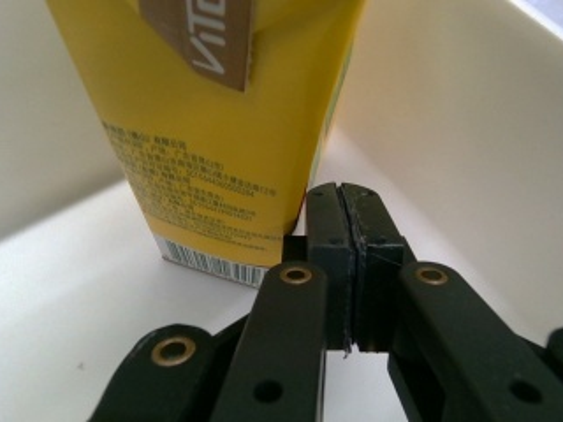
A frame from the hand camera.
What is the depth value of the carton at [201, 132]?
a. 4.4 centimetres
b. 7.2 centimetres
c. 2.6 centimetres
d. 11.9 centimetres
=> b
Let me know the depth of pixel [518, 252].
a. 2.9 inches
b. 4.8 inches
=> b
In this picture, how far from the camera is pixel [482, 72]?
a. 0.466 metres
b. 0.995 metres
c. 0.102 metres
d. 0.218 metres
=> c
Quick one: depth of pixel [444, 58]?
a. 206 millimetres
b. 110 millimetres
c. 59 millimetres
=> b
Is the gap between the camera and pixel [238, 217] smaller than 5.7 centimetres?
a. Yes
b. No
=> b
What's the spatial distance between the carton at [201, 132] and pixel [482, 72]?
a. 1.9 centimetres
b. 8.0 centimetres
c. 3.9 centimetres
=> b
